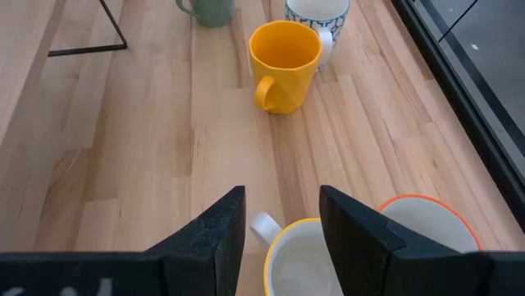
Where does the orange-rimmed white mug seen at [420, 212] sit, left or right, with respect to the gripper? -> I'm going with right.
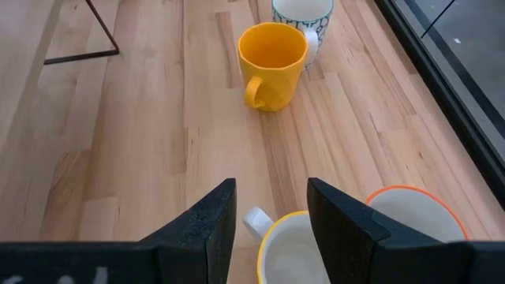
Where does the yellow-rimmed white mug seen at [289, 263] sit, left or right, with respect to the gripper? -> I'm going with right.
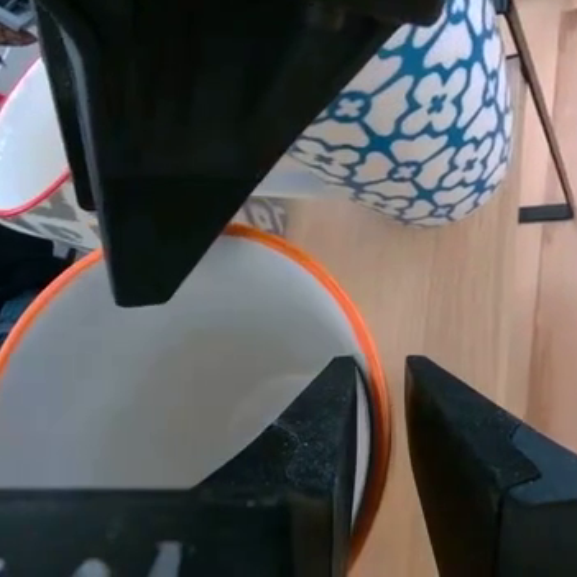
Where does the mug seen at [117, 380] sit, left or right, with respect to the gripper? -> I'm going with left.
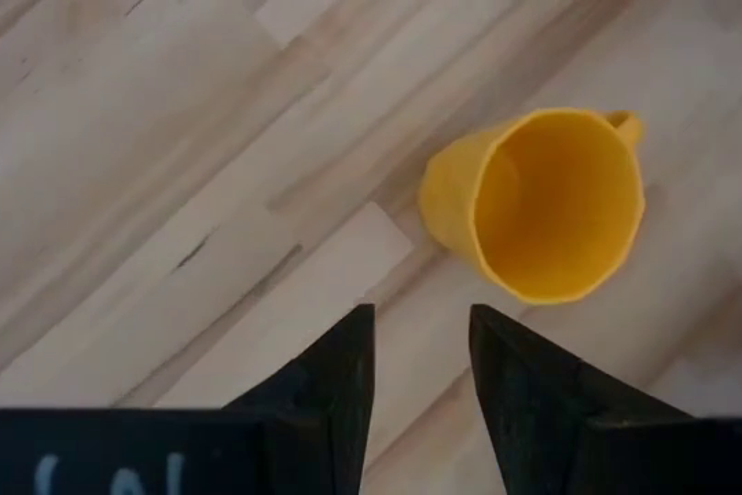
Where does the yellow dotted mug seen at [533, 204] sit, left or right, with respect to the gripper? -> I'm going with right.
